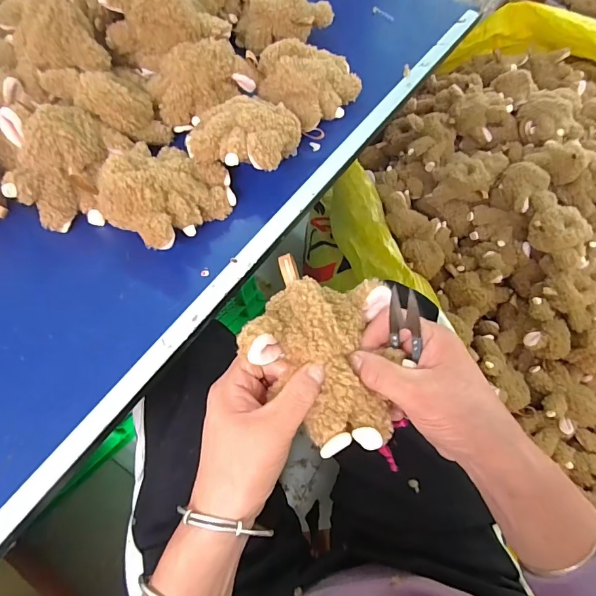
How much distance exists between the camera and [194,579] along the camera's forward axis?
0.809 feet

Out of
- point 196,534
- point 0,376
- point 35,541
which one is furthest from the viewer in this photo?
point 35,541

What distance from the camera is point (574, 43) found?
883 millimetres

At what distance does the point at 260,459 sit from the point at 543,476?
17.9 cm

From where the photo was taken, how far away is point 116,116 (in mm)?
412

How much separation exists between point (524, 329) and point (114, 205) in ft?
2.198

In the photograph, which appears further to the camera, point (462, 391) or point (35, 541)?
point (35, 541)

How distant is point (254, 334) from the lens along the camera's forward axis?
273 mm

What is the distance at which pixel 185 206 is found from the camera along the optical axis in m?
0.385

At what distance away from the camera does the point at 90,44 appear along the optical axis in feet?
1.397

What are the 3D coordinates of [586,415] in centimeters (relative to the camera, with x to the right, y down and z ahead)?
(47.0, 19.2, 66.1)

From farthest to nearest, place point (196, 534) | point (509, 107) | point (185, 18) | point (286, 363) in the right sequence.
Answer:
point (509, 107) → point (185, 18) → point (286, 363) → point (196, 534)

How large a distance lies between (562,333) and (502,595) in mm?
451

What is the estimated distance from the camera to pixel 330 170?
0.455 meters

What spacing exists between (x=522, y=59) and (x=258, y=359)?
102.5 centimetres

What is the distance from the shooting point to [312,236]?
36.46 inches

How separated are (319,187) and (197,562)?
357 mm

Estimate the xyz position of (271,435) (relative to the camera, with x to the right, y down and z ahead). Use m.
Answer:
(-0.017, 0.086, 0.256)

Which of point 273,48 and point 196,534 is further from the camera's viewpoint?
point 273,48

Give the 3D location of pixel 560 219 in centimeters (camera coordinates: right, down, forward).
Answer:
(42.5, -12.7, 65.5)

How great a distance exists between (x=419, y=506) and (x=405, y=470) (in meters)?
0.036

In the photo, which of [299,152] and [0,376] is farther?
[299,152]

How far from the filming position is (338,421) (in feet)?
0.869
